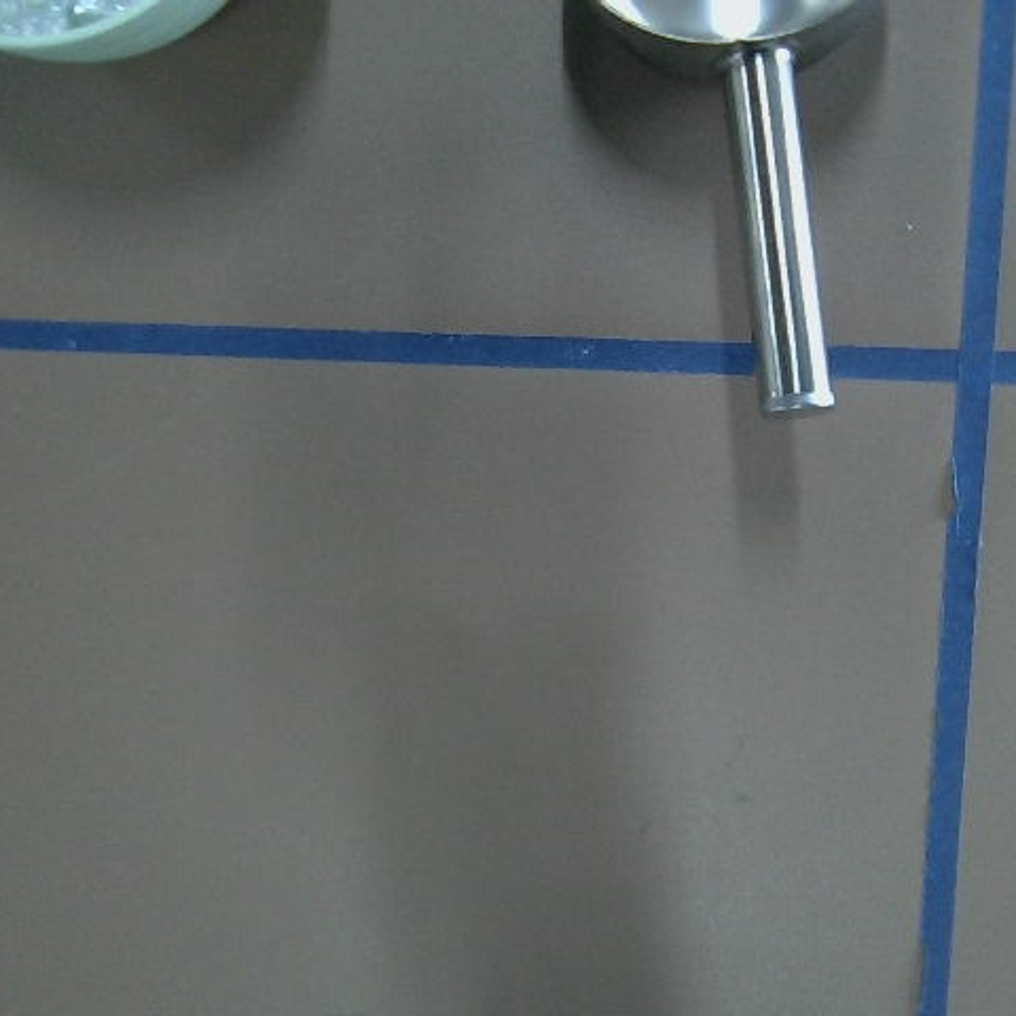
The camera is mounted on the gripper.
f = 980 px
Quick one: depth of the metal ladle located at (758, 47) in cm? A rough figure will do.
25 cm
